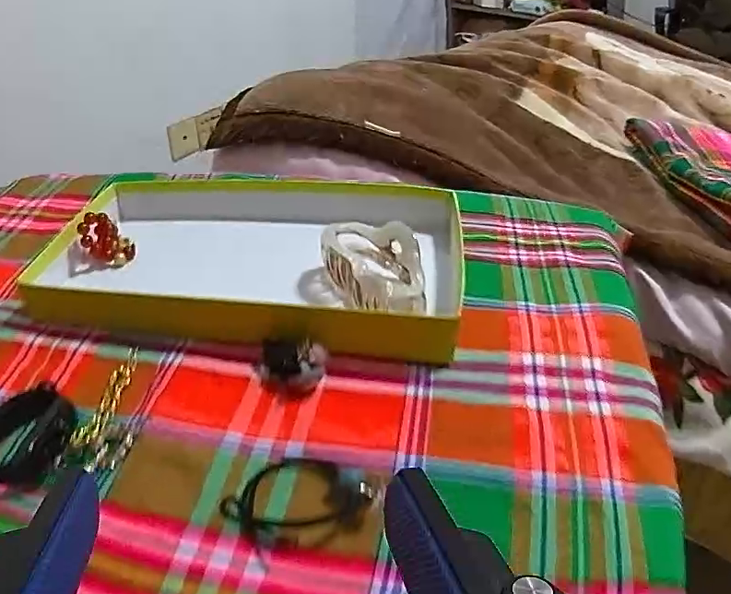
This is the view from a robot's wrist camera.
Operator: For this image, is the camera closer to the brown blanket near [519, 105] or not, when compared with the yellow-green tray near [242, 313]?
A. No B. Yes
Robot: A
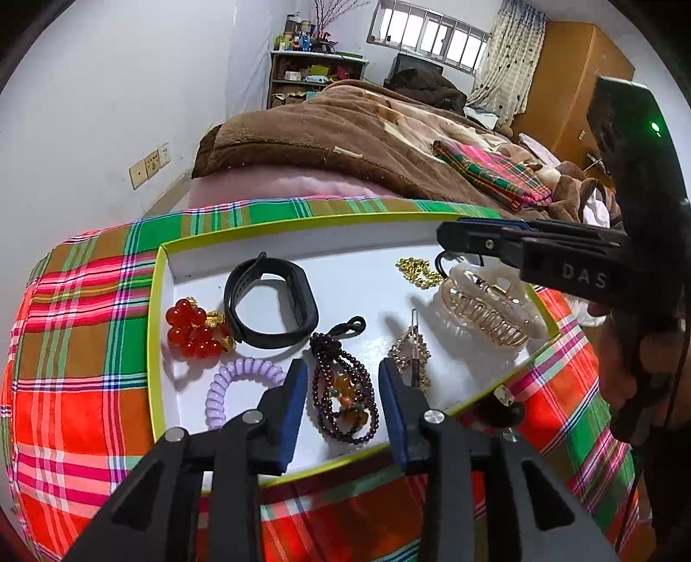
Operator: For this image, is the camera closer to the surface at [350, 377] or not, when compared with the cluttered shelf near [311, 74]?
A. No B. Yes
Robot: B
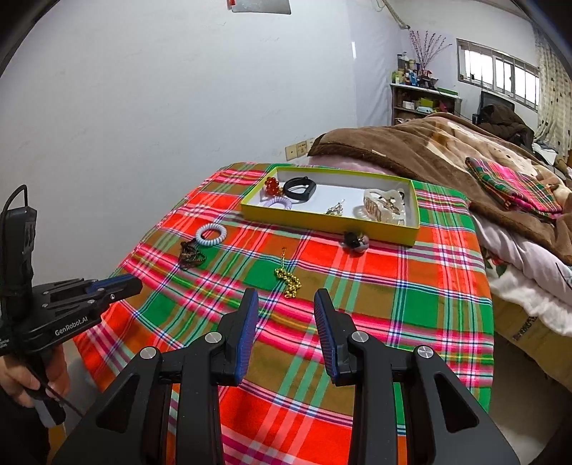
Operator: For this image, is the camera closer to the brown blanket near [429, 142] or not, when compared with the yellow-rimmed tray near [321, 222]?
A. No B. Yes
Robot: A
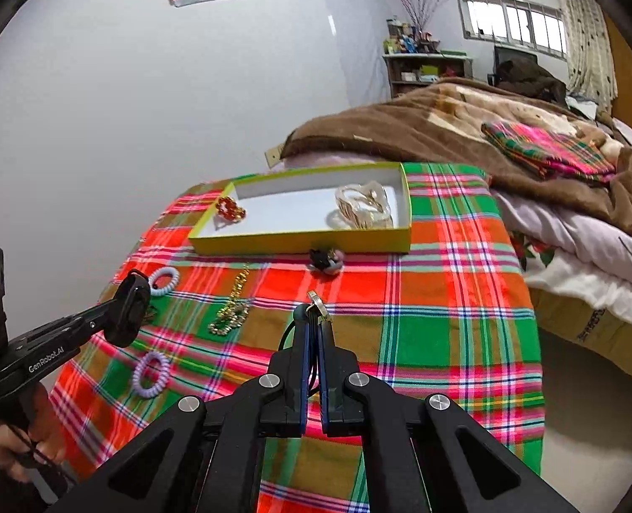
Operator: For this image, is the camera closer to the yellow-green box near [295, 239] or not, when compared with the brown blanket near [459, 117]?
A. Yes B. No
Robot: A
